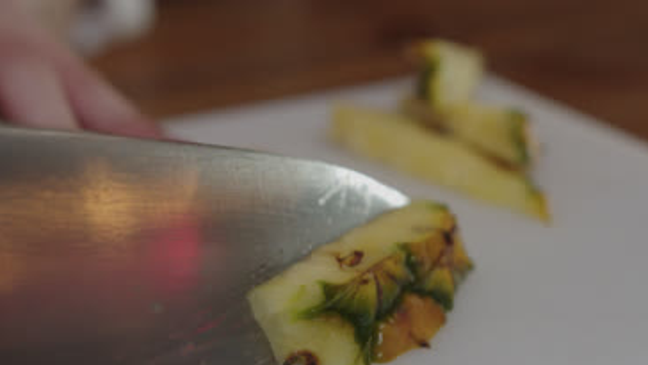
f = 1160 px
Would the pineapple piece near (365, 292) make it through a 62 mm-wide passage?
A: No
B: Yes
B

